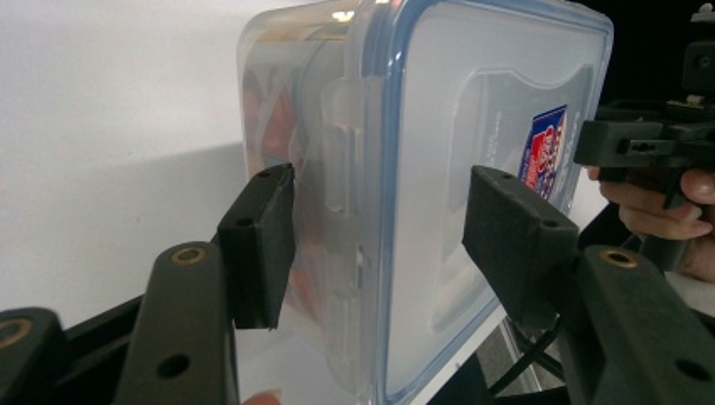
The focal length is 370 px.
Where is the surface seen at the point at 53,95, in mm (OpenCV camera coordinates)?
(-109, -39, 130)

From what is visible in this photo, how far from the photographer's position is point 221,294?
6.2cm

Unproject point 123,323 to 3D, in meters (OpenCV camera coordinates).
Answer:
(-0.045, 0.023, 0.069)

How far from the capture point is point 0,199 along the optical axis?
0.114 metres

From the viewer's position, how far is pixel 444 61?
10.0cm

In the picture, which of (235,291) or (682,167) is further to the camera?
(682,167)

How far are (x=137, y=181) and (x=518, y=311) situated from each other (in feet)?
0.453

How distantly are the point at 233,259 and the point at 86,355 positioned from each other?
0.029 metres

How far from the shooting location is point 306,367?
0.533 feet

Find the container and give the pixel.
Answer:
(439, 169)

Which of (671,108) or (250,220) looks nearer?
(250,220)

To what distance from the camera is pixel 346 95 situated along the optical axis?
0.287 ft

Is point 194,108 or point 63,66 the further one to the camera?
point 194,108

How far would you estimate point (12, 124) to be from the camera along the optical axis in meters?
0.121

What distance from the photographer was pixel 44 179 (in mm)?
122

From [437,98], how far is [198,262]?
7.5cm

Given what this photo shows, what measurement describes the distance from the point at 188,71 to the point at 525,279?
163 millimetres

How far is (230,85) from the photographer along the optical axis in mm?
179
